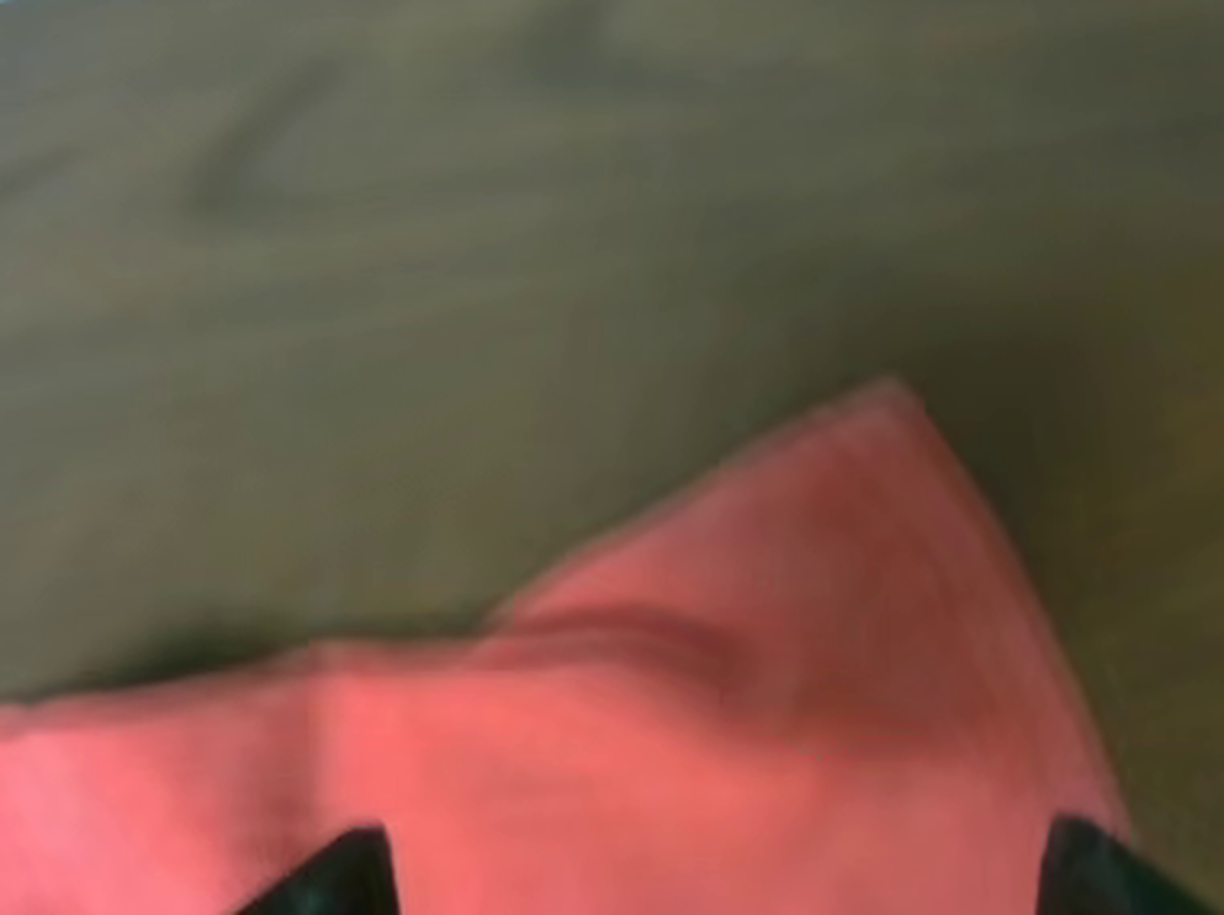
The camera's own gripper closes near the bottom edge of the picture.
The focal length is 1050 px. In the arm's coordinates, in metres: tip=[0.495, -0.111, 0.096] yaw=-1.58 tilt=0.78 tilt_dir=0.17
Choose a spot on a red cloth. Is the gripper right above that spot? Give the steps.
Red cloth: pixel (714, 784)
Going straight down, the gripper lands at: (812, 901)
Offset right in the picture ≈ -0.018 m
Offset up in the picture ≈ 0.021 m
Picture right, in the arm's axes = (cos(yaw), sin(yaw)) = (cos(-1.58), sin(-1.58)) = (-0.009, -1.000)
Picture up, in the arm's axes = (-sin(yaw), cos(yaw)) = (1.000, -0.009)
Move = offset right × picture right + offset up × picture up = -0.018 × (-0.009, -1.000) + 0.021 × (1.000, -0.009) = (0.021, 0.018) m
Goal = tip + move = (0.495, -0.111) + (0.021, 0.018) = (0.516, -0.093) m
Distance to move = √(0.021² + 0.018²) = 0.028 m
Lined up (within 0.02 m)? 0.028 ≥ 0.02, so no
